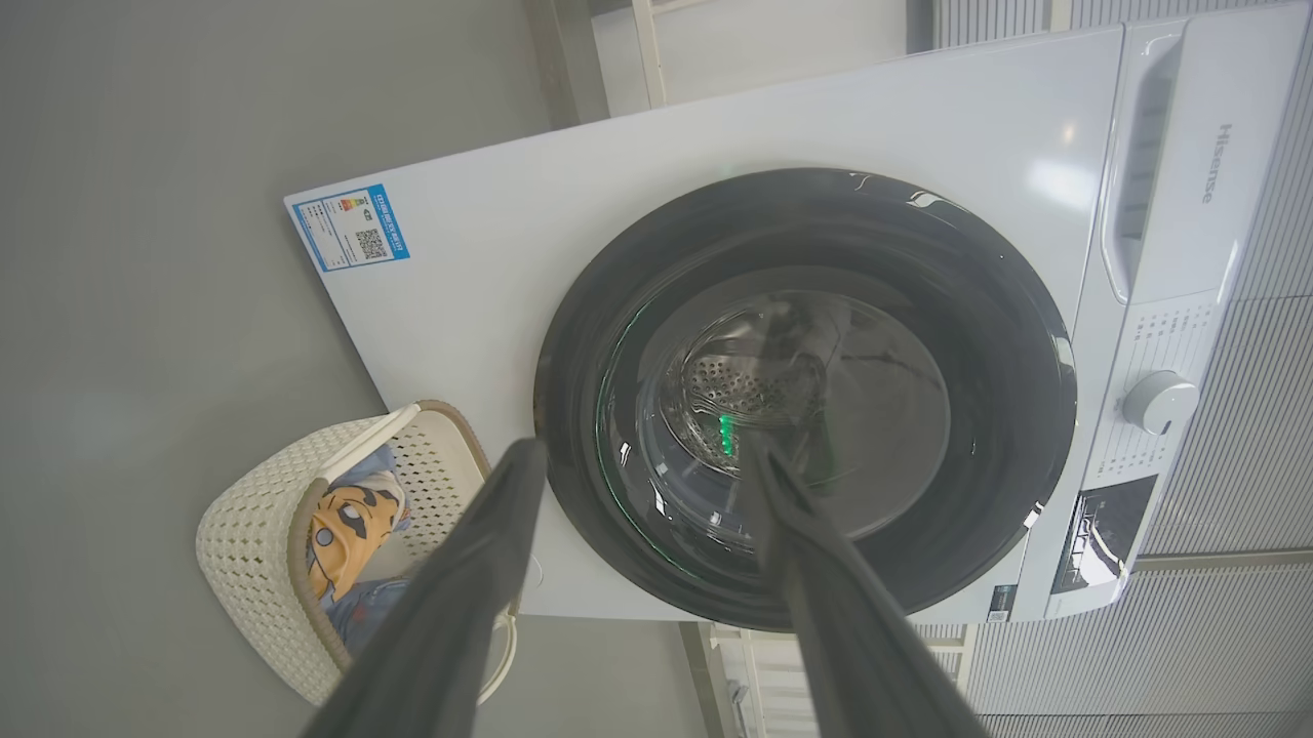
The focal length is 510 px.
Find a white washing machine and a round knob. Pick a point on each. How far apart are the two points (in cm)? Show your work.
White washing machine: at (882, 262), depth: about 39.4 cm
Round knob: at (1160, 403), depth: about 42.0 cm
Offset across the image: about 28.0 cm
Depth offset = 42.0 - 39.4 = 2.6 cm
Straight-line distance = sqrt(offset across the image^2 + depth offset^2) = sqrt(28.0^2 + 2.6^2) = 28.1 cm
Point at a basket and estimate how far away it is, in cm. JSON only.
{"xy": [252, 534], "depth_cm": 36.1}
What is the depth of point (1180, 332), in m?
0.41
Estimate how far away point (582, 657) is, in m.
1.09
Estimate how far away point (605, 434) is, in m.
0.51
